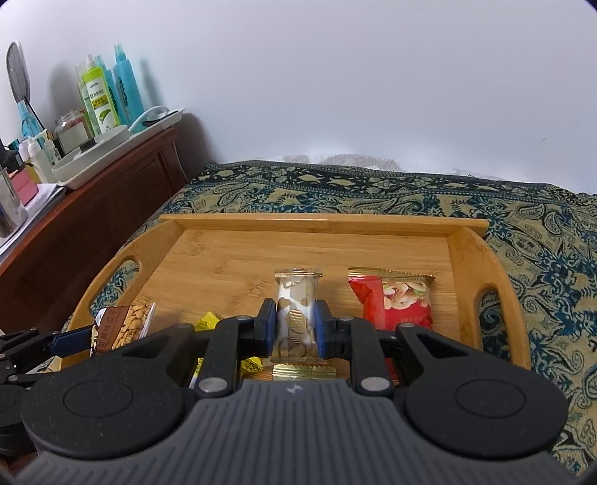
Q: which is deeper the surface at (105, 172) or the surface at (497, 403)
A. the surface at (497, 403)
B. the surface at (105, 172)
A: B
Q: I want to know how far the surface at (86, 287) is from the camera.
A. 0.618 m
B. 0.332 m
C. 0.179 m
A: B
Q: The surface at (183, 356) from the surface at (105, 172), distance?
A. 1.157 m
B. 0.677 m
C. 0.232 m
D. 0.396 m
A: D
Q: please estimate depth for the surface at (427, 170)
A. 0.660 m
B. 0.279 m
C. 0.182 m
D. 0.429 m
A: D
